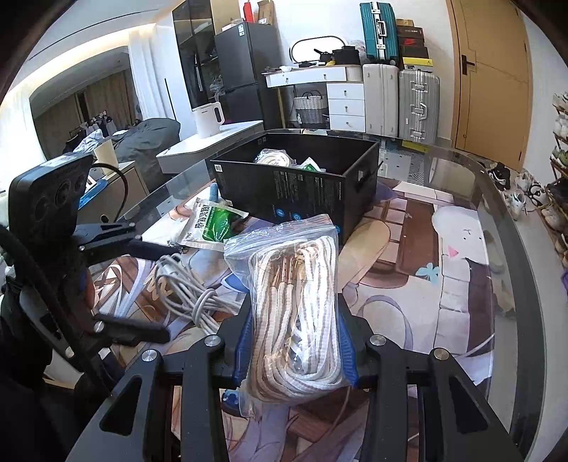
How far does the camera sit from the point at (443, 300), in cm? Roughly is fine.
About 15 cm.
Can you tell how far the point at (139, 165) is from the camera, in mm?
About 1333 mm.
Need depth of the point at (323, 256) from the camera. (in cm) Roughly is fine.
About 12 cm.
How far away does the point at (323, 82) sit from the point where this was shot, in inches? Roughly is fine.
About 62 in.
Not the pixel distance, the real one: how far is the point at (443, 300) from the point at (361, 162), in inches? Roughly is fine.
About 6 in.
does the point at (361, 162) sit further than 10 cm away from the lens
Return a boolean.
True
